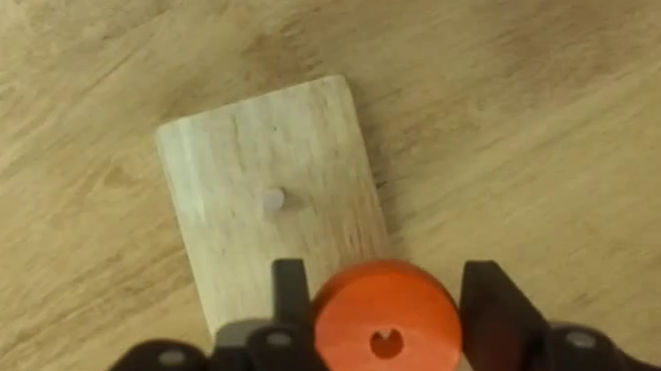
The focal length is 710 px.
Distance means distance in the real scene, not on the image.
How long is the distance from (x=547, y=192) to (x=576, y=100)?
2.7cm

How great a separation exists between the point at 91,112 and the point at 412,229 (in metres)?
0.098

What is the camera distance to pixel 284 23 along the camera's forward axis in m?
0.203

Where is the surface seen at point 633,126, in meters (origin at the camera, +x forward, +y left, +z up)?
(0.212, -0.084, 0.016)

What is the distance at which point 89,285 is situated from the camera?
200 mm

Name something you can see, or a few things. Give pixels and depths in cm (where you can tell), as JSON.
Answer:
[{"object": "bare peg", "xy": [274, 200], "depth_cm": 18.7}, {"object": "ring", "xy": [390, 365]}]

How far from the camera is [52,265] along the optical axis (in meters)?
0.199

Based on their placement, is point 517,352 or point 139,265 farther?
point 139,265

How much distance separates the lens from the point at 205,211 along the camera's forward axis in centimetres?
18.7

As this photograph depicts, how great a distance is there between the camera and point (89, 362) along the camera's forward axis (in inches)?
7.91

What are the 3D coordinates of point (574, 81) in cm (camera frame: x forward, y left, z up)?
(21.1, -6.8, 2.9)

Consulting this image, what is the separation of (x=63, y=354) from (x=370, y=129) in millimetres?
111

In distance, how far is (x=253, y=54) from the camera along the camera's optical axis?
0.203 meters

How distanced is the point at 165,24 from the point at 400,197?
0.083m

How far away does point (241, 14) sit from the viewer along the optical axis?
202mm

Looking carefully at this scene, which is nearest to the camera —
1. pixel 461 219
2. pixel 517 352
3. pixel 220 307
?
pixel 517 352

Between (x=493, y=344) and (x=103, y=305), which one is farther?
(x=103, y=305)

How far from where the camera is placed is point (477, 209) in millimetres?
210
